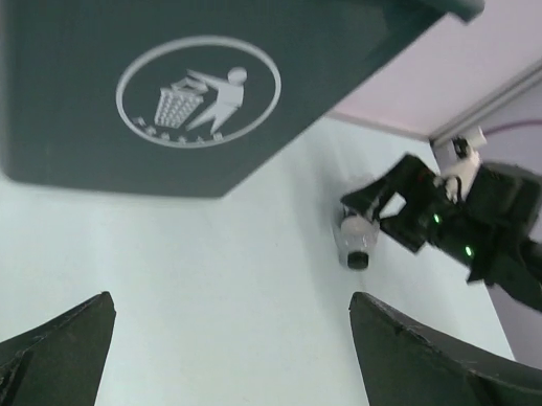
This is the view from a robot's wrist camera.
Input: What lateral correction lines the TCP up with the bin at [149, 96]? Use metres. No need to be exact. Digits only. Positive means right.
Output: -0.06
Input: The bin is how far from the camera? Use metres. No need to be exact. Digits only.
Output: 0.31
